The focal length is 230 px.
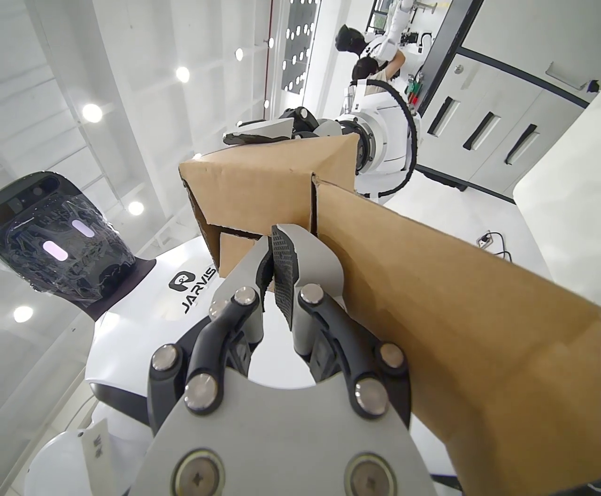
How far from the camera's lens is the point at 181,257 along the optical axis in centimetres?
35.8

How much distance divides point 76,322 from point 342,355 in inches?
207.60

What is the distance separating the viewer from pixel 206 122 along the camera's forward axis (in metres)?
5.06

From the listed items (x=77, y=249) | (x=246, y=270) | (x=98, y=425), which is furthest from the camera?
(x=77, y=249)

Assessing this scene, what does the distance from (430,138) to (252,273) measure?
91.5 centimetres

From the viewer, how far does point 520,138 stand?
655mm

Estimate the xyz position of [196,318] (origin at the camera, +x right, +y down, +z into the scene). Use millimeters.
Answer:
(-115, 95, 281)

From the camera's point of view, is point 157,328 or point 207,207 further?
point 157,328

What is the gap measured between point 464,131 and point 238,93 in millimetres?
6293

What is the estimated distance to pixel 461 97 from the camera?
0.64 meters

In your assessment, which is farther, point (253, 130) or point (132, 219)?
point (132, 219)

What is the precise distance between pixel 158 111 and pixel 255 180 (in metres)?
5.16

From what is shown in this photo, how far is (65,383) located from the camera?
3656mm

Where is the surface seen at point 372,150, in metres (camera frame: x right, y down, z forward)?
(0.094, -0.104, 0.253)

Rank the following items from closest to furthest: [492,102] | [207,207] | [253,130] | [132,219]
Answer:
[207,207]
[253,130]
[492,102]
[132,219]

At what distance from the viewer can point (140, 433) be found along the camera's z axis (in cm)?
27.2

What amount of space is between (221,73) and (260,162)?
20.931 ft

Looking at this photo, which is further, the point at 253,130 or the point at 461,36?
the point at 461,36

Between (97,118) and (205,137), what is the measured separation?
2044 millimetres

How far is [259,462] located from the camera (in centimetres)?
4.7

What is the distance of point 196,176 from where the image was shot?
0.12 metres

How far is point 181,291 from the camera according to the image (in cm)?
30.0

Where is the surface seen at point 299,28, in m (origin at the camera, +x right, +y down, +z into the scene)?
(0.285, -5.568, 5.586)
